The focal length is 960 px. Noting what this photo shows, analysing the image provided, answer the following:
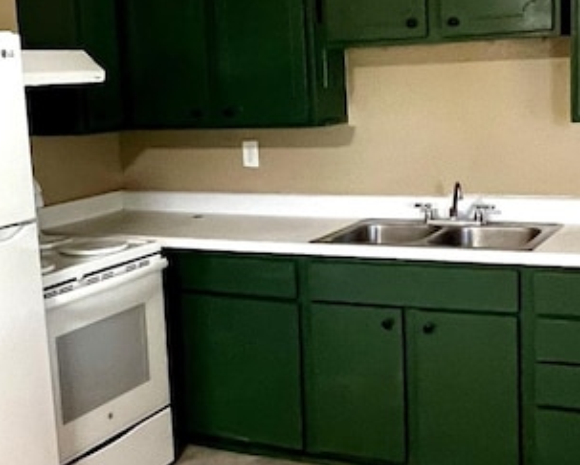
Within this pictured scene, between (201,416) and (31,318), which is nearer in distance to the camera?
(31,318)

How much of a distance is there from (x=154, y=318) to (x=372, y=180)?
101 centimetres

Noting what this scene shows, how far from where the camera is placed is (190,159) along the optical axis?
4.15 metres

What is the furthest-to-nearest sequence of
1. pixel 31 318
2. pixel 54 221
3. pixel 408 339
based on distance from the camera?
pixel 54 221 > pixel 408 339 > pixel 31 318

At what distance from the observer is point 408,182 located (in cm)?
373

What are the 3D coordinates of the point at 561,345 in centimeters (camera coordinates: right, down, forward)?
(86, 36, 305)

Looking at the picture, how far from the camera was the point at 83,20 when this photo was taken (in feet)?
11.9

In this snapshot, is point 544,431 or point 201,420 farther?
point 201,420

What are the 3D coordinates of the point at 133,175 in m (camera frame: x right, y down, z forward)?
(-0.71, -0.26, 4.30)

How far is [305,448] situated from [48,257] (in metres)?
1.16

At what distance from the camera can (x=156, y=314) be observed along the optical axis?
11.5 ft

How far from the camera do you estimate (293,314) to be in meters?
3.46

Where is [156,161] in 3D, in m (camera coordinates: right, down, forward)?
(-0.59, -0.32, 4.24)

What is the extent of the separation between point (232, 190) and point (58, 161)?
733mm

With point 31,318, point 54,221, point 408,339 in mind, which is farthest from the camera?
point 54,221

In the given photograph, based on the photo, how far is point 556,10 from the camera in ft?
10.3

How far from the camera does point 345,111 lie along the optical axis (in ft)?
12.3

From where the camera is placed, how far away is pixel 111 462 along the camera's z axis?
10.8 ft

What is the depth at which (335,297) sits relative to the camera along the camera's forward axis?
337 centimetres

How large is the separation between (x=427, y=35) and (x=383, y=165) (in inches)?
24.6

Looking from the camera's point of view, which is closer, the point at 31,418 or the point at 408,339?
the point at 31,418

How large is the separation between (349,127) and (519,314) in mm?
1113

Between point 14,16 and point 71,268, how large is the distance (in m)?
1.21
